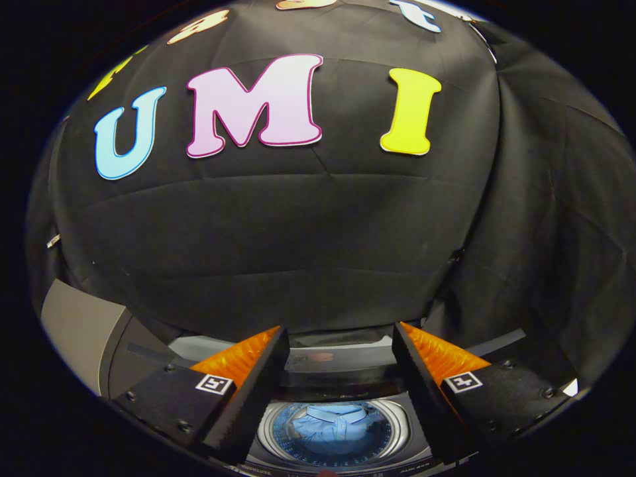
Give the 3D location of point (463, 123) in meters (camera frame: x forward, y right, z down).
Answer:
(0.388, 0.377, -0.364)

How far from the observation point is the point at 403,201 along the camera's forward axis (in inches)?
20.17

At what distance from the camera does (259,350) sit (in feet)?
0.380

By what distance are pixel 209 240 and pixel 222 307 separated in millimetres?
291

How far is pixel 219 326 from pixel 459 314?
0.877m

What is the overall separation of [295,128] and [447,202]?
0.456m

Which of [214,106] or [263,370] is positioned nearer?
[263,370]

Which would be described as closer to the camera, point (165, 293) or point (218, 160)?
point (218, 160)

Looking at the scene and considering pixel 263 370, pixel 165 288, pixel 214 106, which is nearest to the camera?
pixel 263 370

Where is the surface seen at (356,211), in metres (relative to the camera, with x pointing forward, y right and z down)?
(0.525, 0.096, -0.077)

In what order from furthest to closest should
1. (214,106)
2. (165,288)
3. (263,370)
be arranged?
(165,288)
(214,106)
(263,370)

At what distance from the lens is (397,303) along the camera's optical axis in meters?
0.676

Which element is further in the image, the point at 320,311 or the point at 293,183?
the point at 320,311

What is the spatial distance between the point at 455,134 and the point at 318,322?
2.633ft

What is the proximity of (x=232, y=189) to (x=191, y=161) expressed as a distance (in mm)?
148

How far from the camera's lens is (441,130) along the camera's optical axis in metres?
0.408

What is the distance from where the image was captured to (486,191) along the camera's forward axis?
48.0 centimetres

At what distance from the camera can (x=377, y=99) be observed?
37.6 cm

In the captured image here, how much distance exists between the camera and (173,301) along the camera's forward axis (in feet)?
2.096

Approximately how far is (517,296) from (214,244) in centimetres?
90.3

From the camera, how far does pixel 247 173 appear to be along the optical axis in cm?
46.3

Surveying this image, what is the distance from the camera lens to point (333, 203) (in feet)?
1.683

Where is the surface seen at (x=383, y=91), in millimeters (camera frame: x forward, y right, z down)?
(362, 137, -399)
